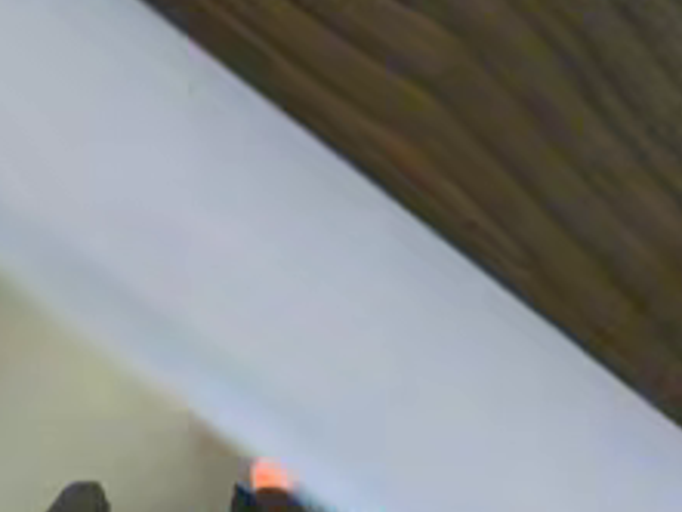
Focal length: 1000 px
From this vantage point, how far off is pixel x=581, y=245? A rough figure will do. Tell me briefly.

The z-distance from the camera to pixel x=581, y=245 is 15 centimeters.

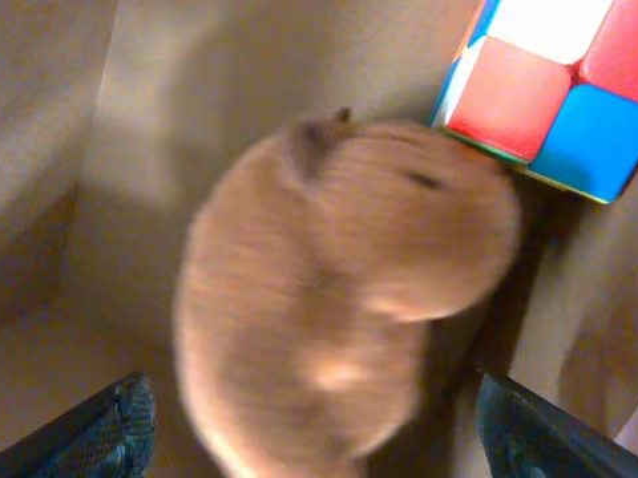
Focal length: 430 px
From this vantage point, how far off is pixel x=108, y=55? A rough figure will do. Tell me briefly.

The z-distance from the camera to pixel x=108, y=55 is 17 centimeters.

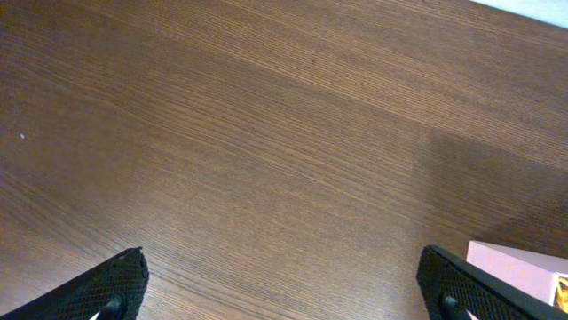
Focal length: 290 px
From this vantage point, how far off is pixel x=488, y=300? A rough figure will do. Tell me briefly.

The z-distance from the camera to pixel x=488, y=300 is 6 centimeters.

